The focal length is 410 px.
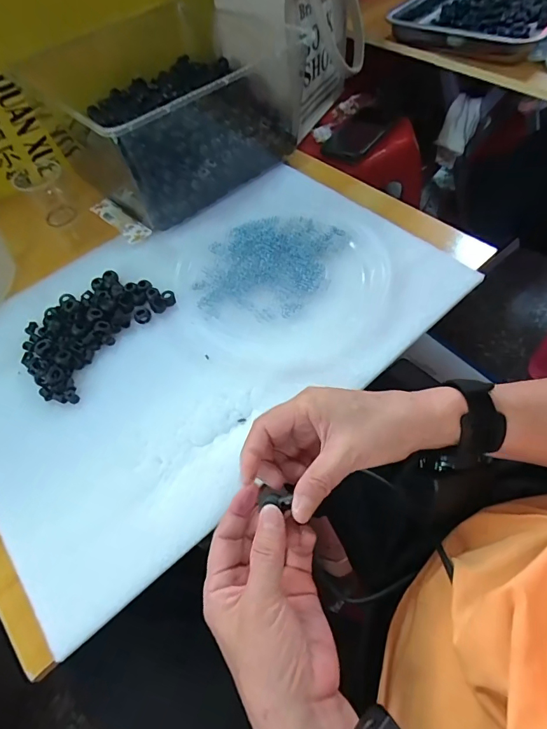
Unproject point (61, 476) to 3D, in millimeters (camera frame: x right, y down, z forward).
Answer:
(-193, 102, 374)

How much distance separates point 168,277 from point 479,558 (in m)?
0.424

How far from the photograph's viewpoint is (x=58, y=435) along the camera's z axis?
399mm

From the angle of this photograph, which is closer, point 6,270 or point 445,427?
point 445,427

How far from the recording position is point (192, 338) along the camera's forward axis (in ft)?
1.502

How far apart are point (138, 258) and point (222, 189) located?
155 millimetres

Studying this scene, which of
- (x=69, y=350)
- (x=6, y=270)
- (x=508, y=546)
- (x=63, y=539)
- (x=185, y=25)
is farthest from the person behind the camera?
(x=185, y=25)

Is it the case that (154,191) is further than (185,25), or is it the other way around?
(185,25)

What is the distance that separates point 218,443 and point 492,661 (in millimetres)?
258

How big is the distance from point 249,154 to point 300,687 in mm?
597

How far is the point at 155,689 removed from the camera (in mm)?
317

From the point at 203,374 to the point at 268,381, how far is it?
69 millimetres

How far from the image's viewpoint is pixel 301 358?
434mm

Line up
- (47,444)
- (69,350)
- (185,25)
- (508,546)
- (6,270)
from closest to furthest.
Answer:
1. (508,546)
2. (47,444)
3. (69,350)
4. (6,270)
5. (185,25)

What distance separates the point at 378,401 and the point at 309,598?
0.147 m

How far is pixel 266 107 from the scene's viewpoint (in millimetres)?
625

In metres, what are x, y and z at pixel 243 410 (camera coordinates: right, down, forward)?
(-0.030, 0.046, 0.411)

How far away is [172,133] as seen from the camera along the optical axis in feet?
1.821

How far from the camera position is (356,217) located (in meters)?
0.546

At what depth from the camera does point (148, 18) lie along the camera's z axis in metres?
0.661

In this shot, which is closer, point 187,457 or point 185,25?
point 187,457

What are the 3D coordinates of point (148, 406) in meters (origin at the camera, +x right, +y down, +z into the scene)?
(-0.128, 0.043, 0.421)

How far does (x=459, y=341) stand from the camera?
99.7 cm
